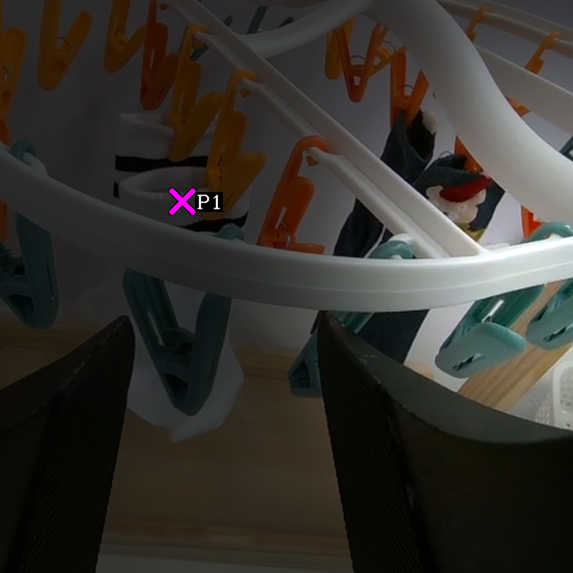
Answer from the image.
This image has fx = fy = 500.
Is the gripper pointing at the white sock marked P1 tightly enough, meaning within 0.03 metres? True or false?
False.
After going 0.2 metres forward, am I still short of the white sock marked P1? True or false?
False.
